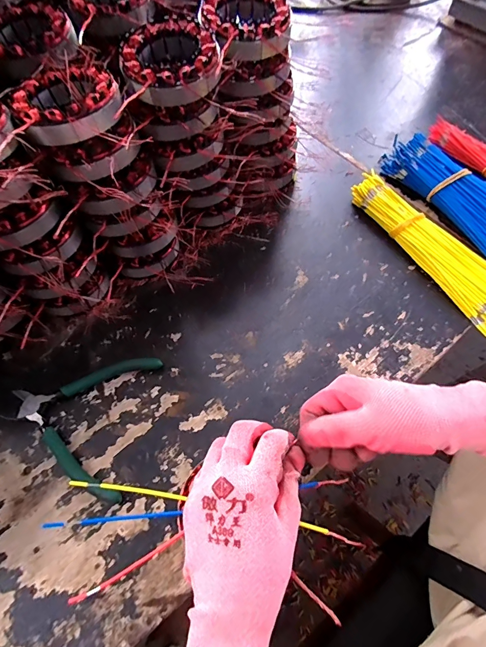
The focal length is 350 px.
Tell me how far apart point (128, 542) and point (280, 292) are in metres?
0.285

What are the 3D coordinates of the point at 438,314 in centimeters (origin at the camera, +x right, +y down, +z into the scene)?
(21.5, -1.0, 38.8)

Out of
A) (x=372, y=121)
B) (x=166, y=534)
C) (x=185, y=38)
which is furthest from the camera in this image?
(x=372, y=121)

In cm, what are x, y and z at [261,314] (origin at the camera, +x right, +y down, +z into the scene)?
(2.1, -1.0, 39.8)

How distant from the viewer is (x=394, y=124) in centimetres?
54.2

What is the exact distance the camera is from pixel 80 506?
305 millimetres

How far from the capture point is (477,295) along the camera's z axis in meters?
0.381

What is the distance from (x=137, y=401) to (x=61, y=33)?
0.359m

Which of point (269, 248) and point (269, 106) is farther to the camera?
point (269, 248)

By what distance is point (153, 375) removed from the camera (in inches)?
14.38

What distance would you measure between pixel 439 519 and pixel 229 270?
38.9cm

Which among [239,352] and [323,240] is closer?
[239,352]

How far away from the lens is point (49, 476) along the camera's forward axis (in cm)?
31.9

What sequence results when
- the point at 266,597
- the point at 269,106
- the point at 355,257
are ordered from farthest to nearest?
the point at 355,257
the point at 269,106
the point at 266,597

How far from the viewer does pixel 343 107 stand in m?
0.566

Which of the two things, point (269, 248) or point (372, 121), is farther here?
point (372, 121)

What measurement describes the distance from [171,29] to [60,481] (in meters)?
0.422

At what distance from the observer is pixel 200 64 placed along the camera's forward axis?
0.301 meters

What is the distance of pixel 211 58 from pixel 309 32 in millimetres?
519

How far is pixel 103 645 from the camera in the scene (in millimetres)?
256

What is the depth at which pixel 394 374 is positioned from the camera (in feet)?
1.165

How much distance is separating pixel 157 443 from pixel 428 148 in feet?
1.615

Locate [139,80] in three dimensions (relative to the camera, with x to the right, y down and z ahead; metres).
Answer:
(-0.088, -0.206, 0.298)
